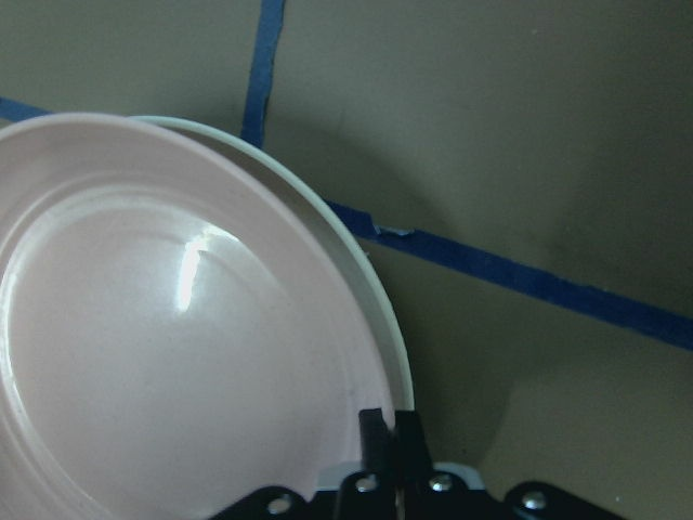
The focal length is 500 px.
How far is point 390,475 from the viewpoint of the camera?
0.396 feet

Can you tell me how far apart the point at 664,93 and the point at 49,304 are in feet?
0.760

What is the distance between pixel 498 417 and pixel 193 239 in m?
0.129

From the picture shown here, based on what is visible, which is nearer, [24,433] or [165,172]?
[165,172]

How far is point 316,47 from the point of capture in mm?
177

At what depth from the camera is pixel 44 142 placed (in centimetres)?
17.0

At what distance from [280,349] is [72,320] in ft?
0.298

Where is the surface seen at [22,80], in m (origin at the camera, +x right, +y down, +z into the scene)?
(-0.150, -0.083, 0.230)

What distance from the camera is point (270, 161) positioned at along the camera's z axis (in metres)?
0.185

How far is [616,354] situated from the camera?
166mm

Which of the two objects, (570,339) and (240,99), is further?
(240,99)

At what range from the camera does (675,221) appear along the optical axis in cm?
15.1

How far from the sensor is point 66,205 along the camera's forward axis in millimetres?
191

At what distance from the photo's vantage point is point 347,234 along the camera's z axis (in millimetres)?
175

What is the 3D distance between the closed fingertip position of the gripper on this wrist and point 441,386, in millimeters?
39

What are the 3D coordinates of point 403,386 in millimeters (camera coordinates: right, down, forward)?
(19, 43, 173)

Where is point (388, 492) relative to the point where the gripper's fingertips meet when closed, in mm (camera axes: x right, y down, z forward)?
(-4, -6, -49)

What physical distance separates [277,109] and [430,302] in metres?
0.091

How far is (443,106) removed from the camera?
0.546 feet

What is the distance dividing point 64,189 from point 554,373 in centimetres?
18.9

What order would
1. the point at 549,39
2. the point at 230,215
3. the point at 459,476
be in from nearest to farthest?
1. the point at 459,476
2. the point at 549,39
3. the point at 230,215

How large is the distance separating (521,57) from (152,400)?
18.2cm

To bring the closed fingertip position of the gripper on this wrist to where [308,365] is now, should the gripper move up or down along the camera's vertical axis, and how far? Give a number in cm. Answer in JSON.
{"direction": "up", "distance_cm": 2.1}

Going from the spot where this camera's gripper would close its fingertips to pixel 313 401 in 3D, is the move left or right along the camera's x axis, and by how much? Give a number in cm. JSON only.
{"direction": "left", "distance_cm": 2.5}

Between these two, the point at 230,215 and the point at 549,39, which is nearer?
the point at 549,39

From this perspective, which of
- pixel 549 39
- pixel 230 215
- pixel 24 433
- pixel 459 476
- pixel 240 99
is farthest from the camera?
pixel 24 433

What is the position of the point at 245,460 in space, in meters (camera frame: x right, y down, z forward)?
(-0.040, 0.076, 0.191)
